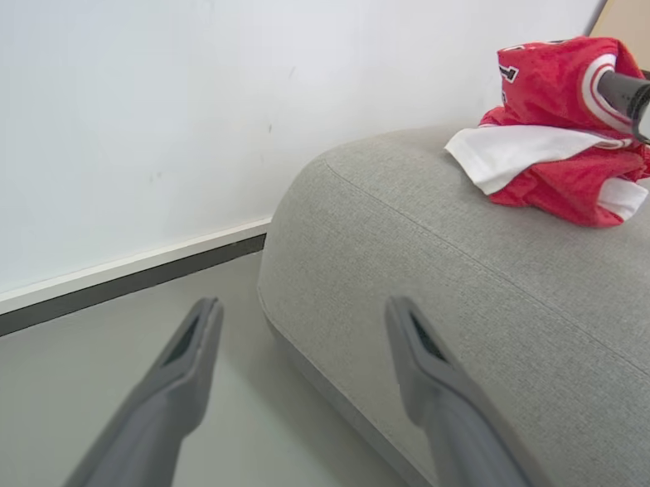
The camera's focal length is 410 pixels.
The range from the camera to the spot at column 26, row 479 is 39 cm.
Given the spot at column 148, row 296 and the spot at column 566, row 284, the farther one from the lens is the spot at column 148, row 296.
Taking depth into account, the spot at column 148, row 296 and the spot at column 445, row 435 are 68 cm apart.
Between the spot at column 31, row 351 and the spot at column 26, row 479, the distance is 19 cm.
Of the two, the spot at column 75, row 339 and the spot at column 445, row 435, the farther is the spot at column 75, row 339.
